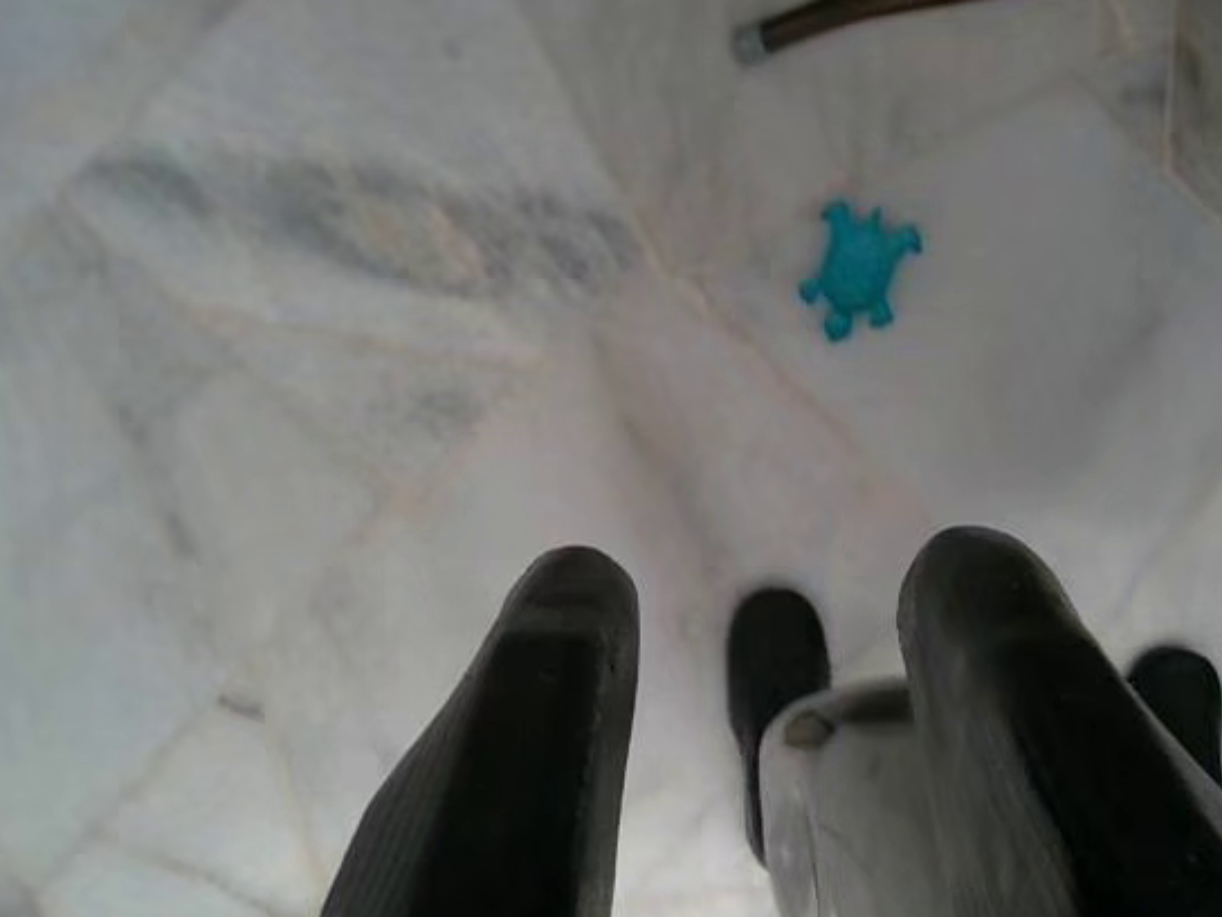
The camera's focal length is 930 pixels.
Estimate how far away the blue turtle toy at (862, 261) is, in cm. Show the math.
True size ~ 9.1 cm
Endpoints: (838, 339), (879, 210)
Size in the image = sqrt((879 - 838)**2 + (339 - 210)**2) = 135 px
Distance from the camera = focal length * true size / size in the image = 930 * 9.1 / 135 = 62.7 cm
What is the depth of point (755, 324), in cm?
63.8
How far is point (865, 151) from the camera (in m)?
0.637
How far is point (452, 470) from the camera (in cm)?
64.3
